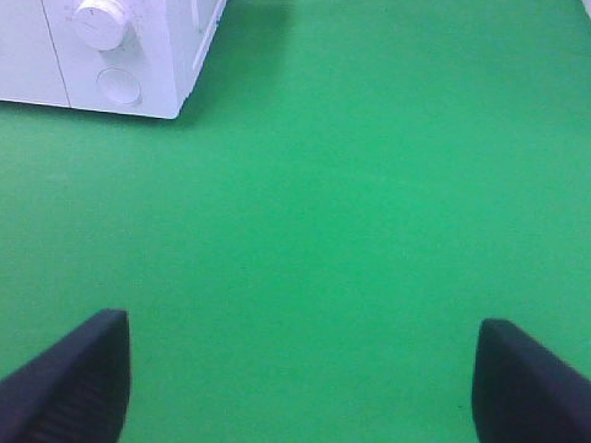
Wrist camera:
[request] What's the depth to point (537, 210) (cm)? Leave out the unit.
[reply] 49.4
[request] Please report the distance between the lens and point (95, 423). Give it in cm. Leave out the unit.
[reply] 9.7
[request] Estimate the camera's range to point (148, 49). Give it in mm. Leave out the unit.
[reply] 478
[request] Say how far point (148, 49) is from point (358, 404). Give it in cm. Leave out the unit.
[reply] 30.6
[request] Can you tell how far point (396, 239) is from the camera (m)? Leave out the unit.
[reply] 0.466
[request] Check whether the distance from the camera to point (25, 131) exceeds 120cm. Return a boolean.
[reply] False
